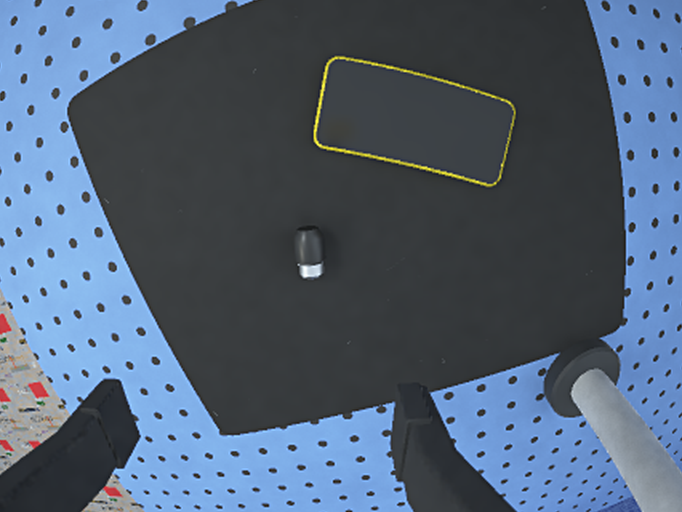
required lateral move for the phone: right
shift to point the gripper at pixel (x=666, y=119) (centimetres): right by 33.4 and up by 13.7
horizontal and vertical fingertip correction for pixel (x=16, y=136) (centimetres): left by 27.0 and up by 11.1
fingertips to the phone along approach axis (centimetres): 19.2
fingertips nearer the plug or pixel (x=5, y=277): plug
